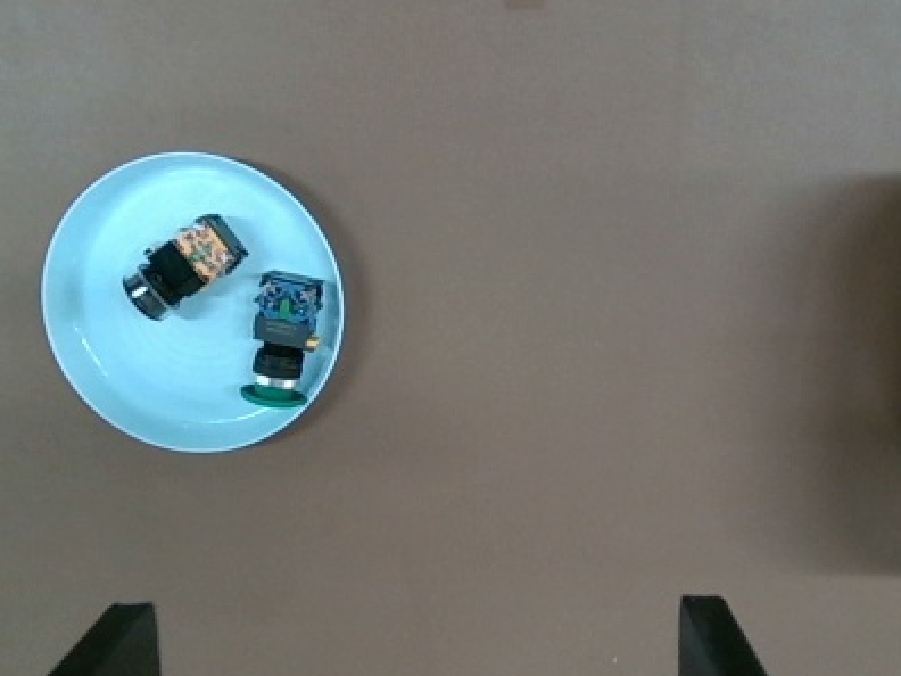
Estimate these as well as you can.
Q1. Would pushing the switch near (185, 262) toward the gripper mean moving it rightward in the camera's view?
A1. yes

Q2. Which half of the photo could be discarded by mistake without losing the switch near (185, 262), left or right?
A2. right

Q3. Is the horizontal gap from the plate near (108, 365) to the left edge bigger than half the image width?
A3. no

